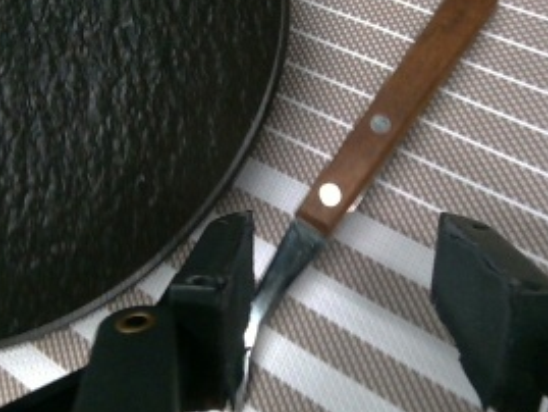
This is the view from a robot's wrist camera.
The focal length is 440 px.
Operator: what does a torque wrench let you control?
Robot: How tight a fastener gets
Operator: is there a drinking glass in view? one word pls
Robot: No
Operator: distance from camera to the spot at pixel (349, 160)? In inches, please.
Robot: roughly 5.4 in
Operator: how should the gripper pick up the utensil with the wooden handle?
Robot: Close the jaws across the wooden handle and lift it straight up, clear of the dark round item.
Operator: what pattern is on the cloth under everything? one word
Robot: Stripes
